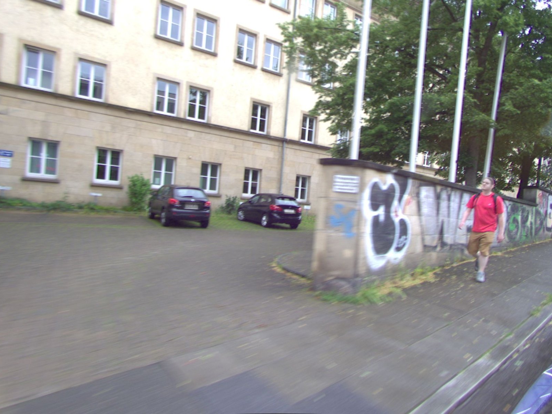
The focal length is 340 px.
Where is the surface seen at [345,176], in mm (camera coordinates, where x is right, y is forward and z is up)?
(987, 4858, 415)

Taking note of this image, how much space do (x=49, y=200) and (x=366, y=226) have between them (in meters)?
15.9

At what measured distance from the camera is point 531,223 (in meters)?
10.5

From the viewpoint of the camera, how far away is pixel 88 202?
15750 millimetres

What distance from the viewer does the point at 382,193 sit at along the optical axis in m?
5.13

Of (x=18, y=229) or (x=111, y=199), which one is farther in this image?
(x=111, y=199)

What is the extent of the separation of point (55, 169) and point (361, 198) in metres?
16.2

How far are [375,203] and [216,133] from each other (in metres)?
15.7

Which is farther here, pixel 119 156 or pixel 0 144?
pixel 119 156

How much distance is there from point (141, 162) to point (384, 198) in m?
15.1

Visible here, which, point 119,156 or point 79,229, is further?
point 119,156

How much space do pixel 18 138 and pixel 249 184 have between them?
14206 millimetres

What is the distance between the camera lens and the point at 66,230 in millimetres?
9761

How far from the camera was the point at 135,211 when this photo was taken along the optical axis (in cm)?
1655

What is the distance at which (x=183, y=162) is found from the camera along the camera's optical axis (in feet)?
61.0

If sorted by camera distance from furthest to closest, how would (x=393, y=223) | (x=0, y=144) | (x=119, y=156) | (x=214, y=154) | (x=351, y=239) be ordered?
(x=214, y=154)
(x=119, y=156)
(x=0, y=144)
(x=393, y=223)
(x=351, y=239)

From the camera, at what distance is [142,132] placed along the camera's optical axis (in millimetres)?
17493

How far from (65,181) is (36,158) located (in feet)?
5.78

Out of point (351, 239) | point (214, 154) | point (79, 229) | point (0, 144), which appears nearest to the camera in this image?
point (351, 239)

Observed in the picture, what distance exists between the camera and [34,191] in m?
15.4

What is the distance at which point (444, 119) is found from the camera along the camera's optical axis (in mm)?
10958

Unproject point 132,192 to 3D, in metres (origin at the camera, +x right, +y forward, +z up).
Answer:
(-7.10, 17.00, 0.68)

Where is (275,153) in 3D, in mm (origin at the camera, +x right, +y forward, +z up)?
(-41, 21371, 3215)
